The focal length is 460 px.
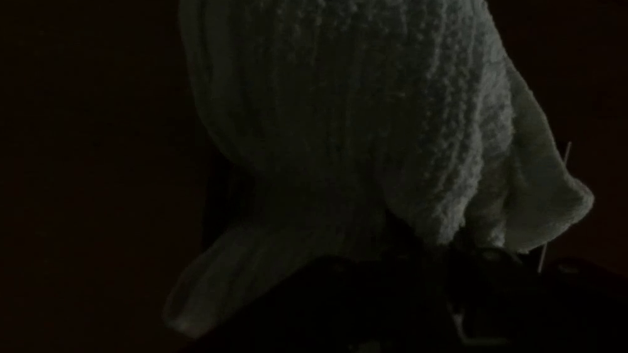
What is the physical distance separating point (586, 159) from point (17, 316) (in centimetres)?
40.1

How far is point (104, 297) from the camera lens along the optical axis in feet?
1.059

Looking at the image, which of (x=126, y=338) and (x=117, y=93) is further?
(x=126, y=338)

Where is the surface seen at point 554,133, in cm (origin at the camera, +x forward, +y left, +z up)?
(30.0, -16.1, 2.9)

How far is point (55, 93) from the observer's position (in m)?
0.295

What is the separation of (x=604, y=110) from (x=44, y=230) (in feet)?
1.243

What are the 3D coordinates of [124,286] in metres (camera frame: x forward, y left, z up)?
(0.321, 0.128, -0.075)

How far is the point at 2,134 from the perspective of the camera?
300 mm

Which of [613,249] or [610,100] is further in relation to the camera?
[613,249]

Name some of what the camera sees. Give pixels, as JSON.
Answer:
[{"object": "towel", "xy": [342, 71]}]

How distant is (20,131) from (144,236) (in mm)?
100

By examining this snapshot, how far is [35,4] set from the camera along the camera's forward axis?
28.4cm

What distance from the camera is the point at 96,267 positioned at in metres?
0.318

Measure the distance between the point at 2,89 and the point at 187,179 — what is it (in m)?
0.123

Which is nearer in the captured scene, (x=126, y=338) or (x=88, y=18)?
(x=88, y=18)

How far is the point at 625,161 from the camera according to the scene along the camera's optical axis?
0.998ft

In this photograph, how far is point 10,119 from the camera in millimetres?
298

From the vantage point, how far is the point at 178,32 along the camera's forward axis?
287mm
